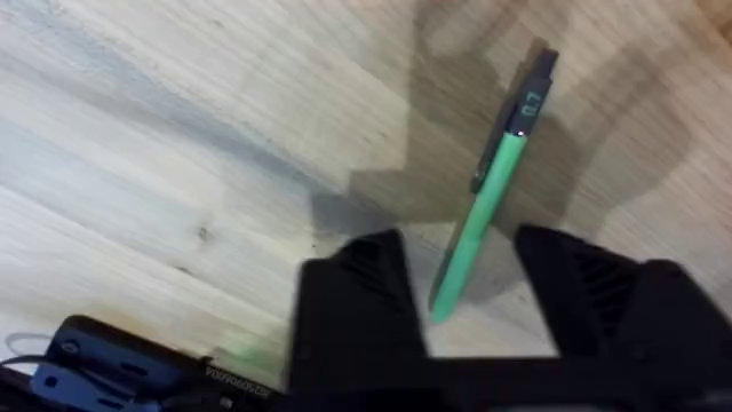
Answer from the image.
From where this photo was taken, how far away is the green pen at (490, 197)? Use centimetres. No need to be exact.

~19cm

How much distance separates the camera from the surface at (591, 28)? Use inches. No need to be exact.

~6in

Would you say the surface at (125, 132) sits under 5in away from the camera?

No

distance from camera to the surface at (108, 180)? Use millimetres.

~187mm

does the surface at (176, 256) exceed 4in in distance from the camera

Yes

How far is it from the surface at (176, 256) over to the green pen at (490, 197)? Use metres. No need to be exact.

~0.16m

